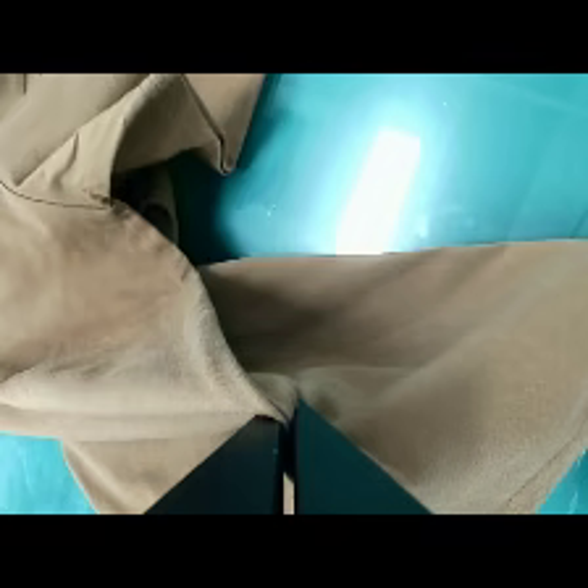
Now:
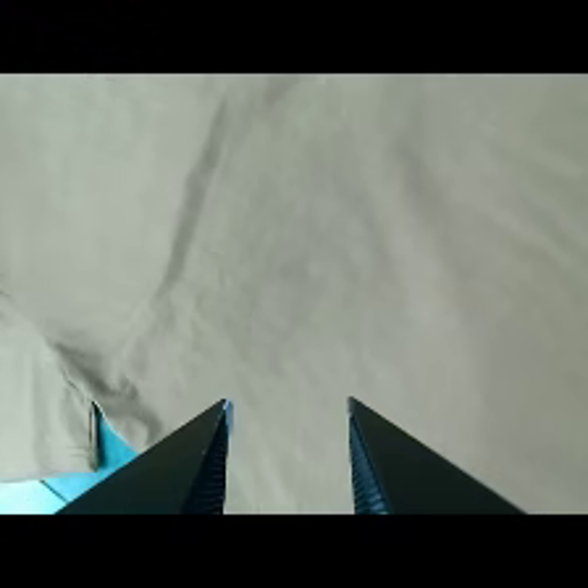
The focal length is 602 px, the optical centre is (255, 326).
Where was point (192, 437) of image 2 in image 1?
on the gripper
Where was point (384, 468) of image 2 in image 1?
on the gripper
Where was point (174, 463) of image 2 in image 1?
on the gripper
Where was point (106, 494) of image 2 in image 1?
on the gripper
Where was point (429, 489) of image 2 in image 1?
on the gripper
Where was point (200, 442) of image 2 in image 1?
on the gripper
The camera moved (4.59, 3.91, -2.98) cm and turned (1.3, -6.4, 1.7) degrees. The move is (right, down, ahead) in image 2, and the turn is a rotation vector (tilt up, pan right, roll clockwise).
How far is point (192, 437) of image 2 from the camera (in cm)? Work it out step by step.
Match in image 1: it moves with the camera, so can't triangulate
Depth ≈ 14.0 cm
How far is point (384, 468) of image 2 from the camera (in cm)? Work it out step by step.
Match in image 1: it moves with the camera, so can't triangulate
Depth ≈ 12.5 cm
